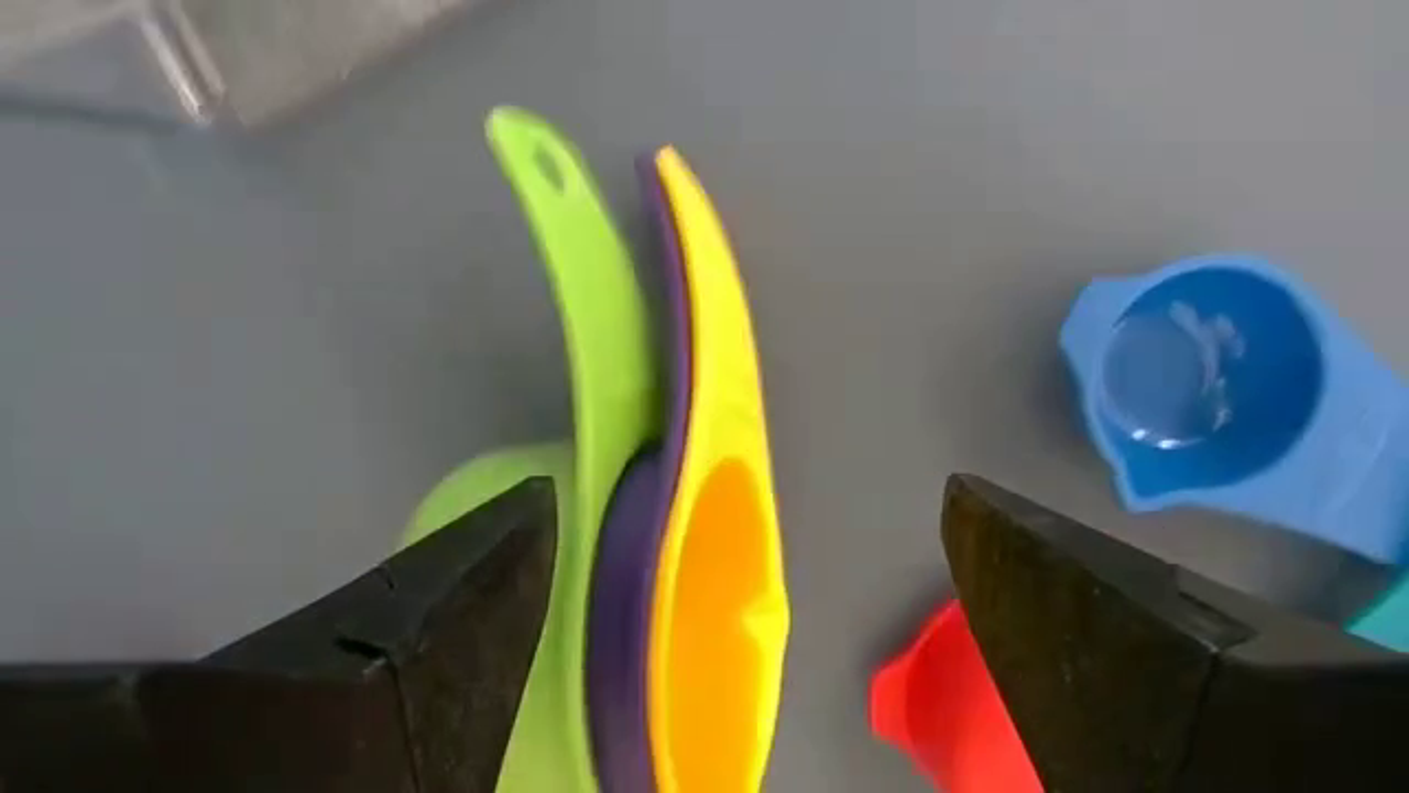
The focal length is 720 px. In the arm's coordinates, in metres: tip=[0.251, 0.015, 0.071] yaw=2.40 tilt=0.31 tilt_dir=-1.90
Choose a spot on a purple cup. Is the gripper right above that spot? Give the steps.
Purple cup: at (670, 448)
Where the gripper would land: (784, 445)
Error right in the picture ≈ -0.019 m
Error up in the picture ≈ 0.008 m
Picture right, in the arm's axes = (cos(yaw), sin(yaw)) = (cos(2.40), sin(2.40)) = (-0.737, 0.675)
Picture up, in the arm's axes = (-sin(yaw), cos(yaw)) = (-0.675, -0.737)
Move = error right · picture right + error up · picture up = -0.019 · (-0.737, 0.675) + 0.008 · (-0.675, -0.737) = (0.009, -0.019) m
New position = tip + move = (0.251, 0.015) + (0.009, -0.019) = (0.260, -0.004) m
Distance to move = √(0.009² + (-0.019)²) = 0.021 m
Lined up (within 0.02 m)? 0.021 ≥ 0.02, so no
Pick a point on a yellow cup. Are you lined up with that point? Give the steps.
Yellow cup: at (716, 529)
Where the gripper would land: (784, 445)
Error right in the picture ≈ -0.012 m
Error up in the picture ≈ -0.011 m
Picture right, in the arm's axes = (cos(yaw), sin(yaw)) = (cos(2.40), sin(2.40)) = (-0.737, 0.675)
Picture up, in the arm's axes = (-sin(yaw), cos(yaw)) = (-0.675, -0.737)
Move = error right · picture right + error up · picture up = -0.012 · (-0.737, 0.675) + (-0.011) · (-0.675, -0.737) = (0.016, 0.000) m
New position = tip + move = (0.251, 0.015) + (0.016, 0.000) = (0.267, 0.015) m
Distance to move = √(0.016² + 0.000²) = 0.016 m
Lined up (within 0.02 m)? 0.016 < 0.02, so yes
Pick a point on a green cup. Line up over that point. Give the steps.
Green cup: at (586, 419)
Where the gripper would land: (784, 445)
Error right in the picture ≈ -0.033 m
Error up in the picture ≈ 0.013 m
Picture right, in the arm's axes = (cos(yaw), sin(yaw)) = (cos(2.40), sin(2.40)) = (-0.737, 0.675)
Picture up, in the arm's axes = (-sin(yaw), cos(yaw)) = (-0.675, -0.737)
Move = error right · picture right + error up · picture up = -0.033 · (-0.737, 0.675) + 0.013 · (-0.675, -0.737) = (0.016, -0.032) m
New position = tip + move = (0.251, 0.015) + (0.016, -0.032) = (0.267, -0.017) m
Distance to move = √(0.016² + (-0.032)²) = 0.036 m
Lined up to begin with (within 0.02 m)? 0.036 ≥ 0.02, so no
